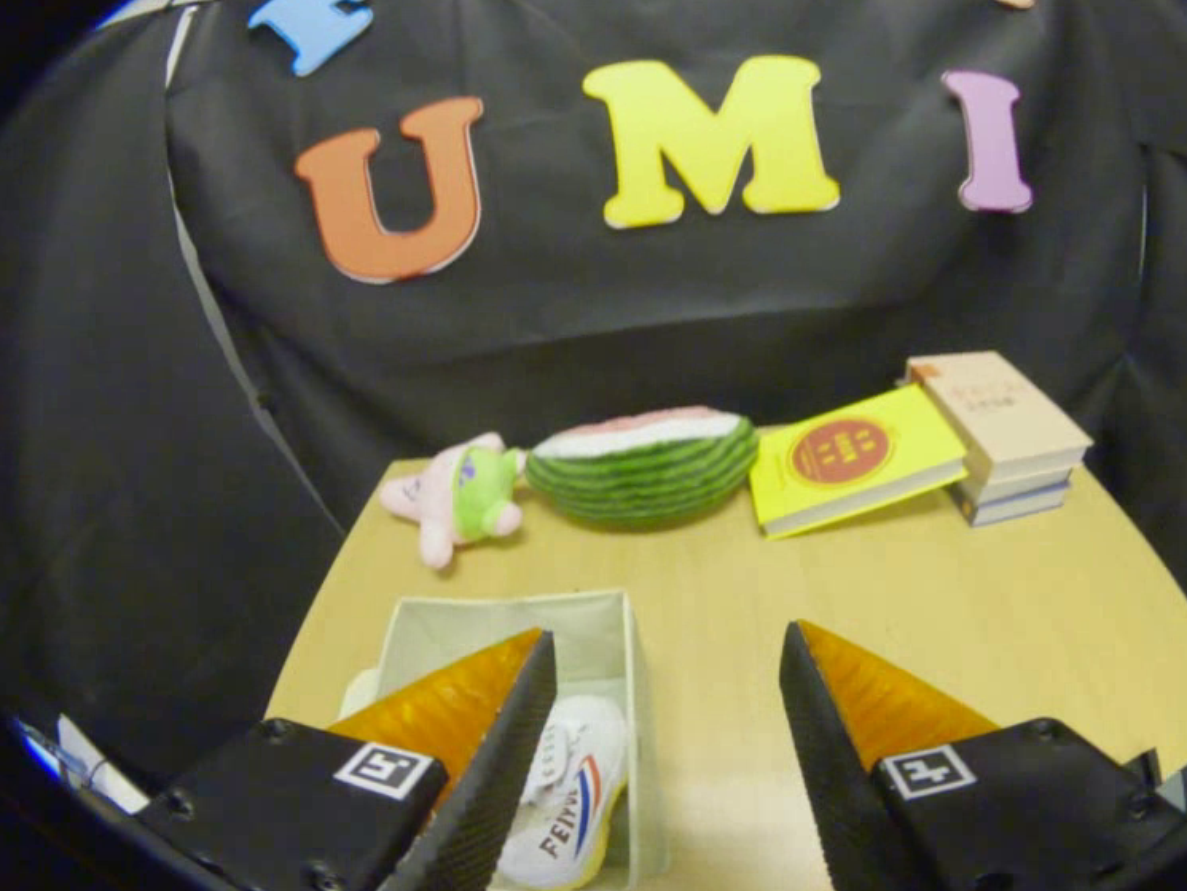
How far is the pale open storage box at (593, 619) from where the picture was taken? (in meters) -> About 0.367 meters.
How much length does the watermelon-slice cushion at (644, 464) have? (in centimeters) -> About 27.6 centimeters.
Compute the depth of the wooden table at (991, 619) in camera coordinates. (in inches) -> About 18.1 inches.
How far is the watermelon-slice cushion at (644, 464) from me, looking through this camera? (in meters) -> About 0.583 meters.
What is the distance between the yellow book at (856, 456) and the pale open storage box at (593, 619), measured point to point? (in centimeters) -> About 42.1 centimeters.
